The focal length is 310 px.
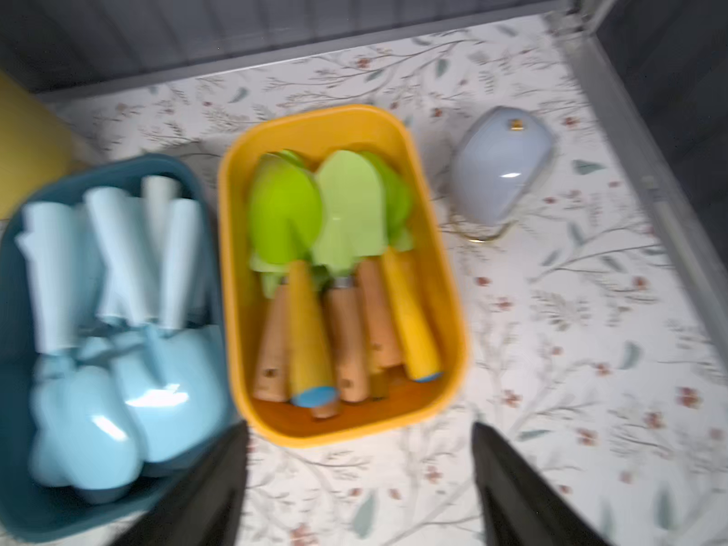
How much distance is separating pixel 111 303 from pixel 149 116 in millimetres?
227

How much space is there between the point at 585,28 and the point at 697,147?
209 millimetres

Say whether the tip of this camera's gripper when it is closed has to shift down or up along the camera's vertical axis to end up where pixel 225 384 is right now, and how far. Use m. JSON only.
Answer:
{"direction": "down", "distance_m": 0.029}

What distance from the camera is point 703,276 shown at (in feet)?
1.01

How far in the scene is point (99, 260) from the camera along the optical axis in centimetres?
25.6

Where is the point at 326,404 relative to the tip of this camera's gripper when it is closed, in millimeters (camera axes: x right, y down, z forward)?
(-27, 37, 122)

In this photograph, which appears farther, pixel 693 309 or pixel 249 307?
pixel 693 309

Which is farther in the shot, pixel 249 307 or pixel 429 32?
pixel 429 32

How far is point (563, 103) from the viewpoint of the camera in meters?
0.35

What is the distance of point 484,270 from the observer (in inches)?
11.61

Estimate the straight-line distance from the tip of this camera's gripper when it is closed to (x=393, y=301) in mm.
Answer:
149

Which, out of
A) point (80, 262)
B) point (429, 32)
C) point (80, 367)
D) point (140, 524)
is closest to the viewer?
point (140, 524)

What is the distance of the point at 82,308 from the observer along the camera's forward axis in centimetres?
24.2

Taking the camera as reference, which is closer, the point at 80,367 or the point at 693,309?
the point at 80,367

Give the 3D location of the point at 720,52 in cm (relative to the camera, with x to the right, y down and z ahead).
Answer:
(35.1, -20.2, 29.6)

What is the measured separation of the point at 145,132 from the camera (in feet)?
1.14

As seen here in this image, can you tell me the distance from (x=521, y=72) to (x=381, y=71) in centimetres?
16.9

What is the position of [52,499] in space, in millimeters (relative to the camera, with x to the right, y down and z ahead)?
(-218, 148, 216)

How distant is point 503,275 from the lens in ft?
0.96

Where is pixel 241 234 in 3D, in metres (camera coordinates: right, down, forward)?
(-0.106, -0.032, 0.264)

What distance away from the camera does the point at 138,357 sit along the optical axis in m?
0.23

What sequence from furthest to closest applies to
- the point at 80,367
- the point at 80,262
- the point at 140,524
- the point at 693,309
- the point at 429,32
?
the point at 429,32
the point at 693,309
the point at 80,262
the point at 80,367
the point at 140,524

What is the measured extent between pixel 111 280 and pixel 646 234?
0.49 meters

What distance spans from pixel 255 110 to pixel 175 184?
0.14 metres

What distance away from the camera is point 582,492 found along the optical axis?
0.24m

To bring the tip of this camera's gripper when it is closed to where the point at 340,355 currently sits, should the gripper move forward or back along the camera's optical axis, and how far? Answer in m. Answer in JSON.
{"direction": "forward", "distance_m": 0.130}

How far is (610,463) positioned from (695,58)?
0.39 m
